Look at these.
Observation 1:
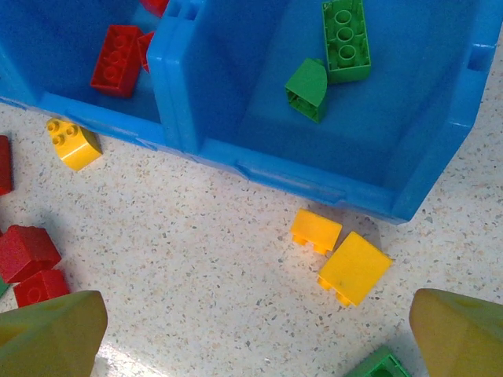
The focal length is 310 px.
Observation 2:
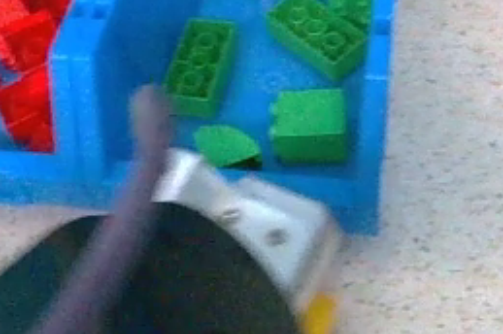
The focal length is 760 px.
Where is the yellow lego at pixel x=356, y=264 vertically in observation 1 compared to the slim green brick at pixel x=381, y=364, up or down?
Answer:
up
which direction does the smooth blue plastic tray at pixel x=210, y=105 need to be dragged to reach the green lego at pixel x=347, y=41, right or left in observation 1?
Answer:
right
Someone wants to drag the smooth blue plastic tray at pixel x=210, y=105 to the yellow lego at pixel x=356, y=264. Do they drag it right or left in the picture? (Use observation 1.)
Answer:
right
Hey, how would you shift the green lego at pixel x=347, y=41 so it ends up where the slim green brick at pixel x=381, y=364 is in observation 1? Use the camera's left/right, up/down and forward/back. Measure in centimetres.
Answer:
1.2 centimetres to the right, 23.1 centimetres down and 3.6 centimetres back
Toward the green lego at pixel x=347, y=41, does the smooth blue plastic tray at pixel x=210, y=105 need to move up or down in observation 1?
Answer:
up
